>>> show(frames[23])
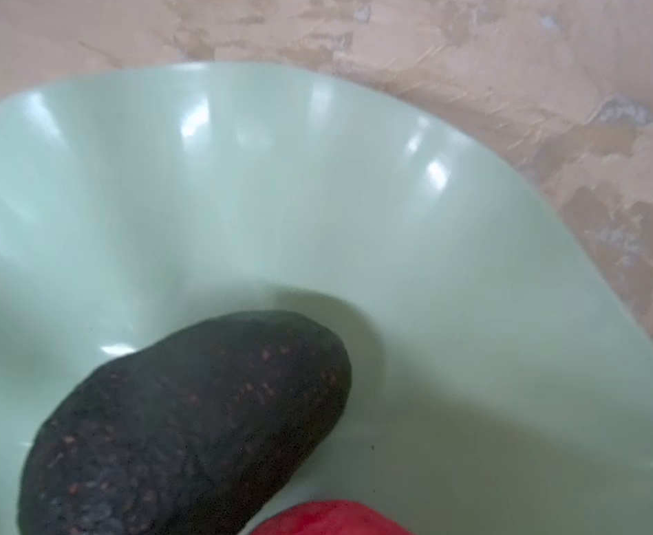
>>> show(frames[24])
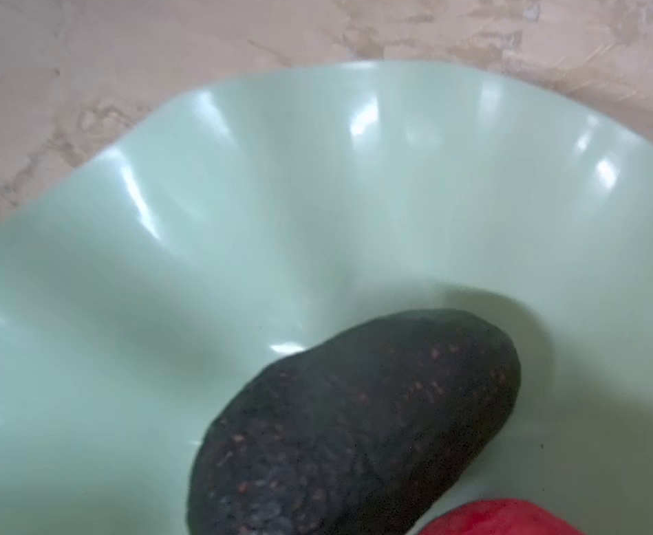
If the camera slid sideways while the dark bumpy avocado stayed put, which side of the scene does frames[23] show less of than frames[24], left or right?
Left.
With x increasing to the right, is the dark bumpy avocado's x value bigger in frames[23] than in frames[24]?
No.
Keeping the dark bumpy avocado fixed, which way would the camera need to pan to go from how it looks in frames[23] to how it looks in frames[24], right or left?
Left.
